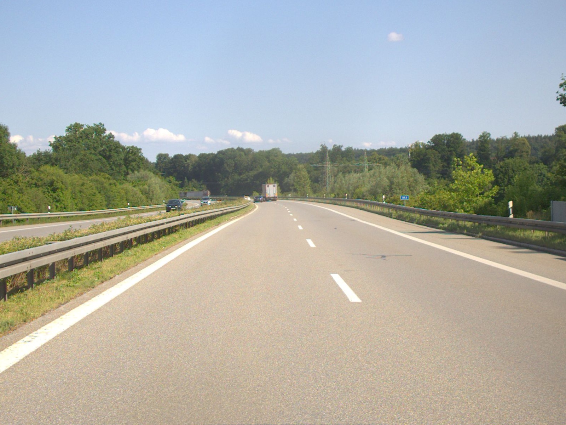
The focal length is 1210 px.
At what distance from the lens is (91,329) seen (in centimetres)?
1350

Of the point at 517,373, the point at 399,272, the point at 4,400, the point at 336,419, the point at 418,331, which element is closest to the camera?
the point at 336,419

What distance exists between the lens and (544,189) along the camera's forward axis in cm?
5516

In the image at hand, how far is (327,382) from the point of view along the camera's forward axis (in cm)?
993

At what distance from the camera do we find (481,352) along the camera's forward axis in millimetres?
11809

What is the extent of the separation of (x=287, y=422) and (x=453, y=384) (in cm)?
220

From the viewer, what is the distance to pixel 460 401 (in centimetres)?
904

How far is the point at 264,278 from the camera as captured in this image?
21.6 m

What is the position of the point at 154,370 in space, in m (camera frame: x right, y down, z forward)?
(-1.11, 1.35, 10.48)

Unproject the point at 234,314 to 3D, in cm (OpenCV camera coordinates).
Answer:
(-61, 127, 1520)

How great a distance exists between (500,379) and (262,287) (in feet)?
31.8

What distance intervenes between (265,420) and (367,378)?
2.05 metres

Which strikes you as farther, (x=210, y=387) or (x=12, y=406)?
(x=210, y=387)

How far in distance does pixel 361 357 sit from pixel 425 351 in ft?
2.58

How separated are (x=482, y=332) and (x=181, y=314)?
12.8 feet

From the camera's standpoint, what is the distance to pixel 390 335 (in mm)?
13137

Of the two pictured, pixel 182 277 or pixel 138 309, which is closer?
pixel 138 309

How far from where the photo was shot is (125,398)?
29.7ft

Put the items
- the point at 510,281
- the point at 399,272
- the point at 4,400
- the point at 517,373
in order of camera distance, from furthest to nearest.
1. the point at 399,272
2. the point at 510,281
3. the point at 517,373
4. the point at 4,400

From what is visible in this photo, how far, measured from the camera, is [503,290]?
1919 cm

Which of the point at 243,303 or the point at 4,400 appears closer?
the point at 4,400

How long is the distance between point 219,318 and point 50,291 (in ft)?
15.0

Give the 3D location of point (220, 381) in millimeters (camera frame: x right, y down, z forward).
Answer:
(-502, 1360, 9800)
